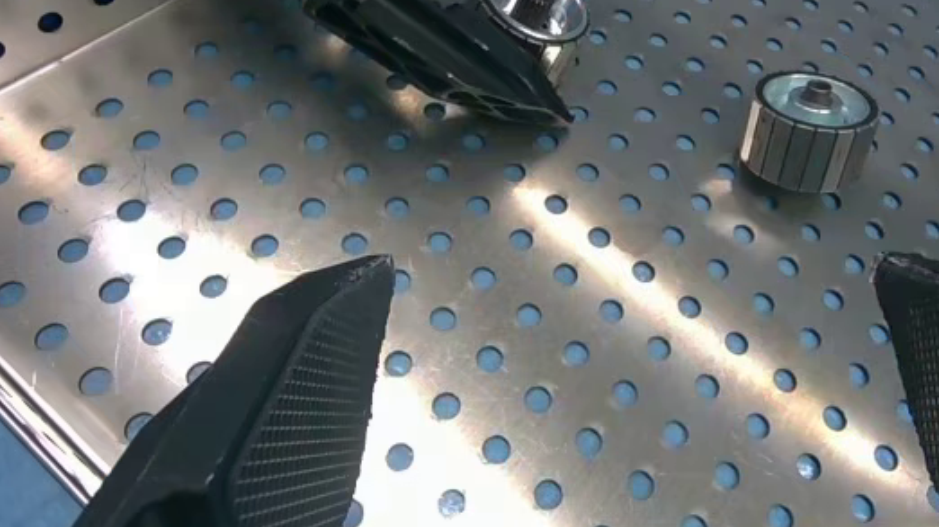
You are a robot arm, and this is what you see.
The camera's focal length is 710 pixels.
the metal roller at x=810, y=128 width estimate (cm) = 3.6
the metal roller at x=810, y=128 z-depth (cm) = 20.5
